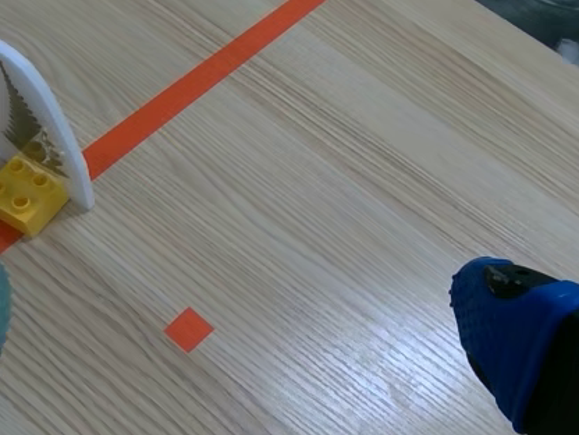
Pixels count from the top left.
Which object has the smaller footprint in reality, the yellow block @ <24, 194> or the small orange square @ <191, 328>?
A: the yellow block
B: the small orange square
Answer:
B: the small orange square
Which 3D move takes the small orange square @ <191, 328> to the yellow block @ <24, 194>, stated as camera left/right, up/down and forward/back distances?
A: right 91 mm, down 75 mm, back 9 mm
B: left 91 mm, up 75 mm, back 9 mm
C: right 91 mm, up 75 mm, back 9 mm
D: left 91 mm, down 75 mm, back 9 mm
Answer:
B: left 91 mm, up 75 mm, back 9 mm
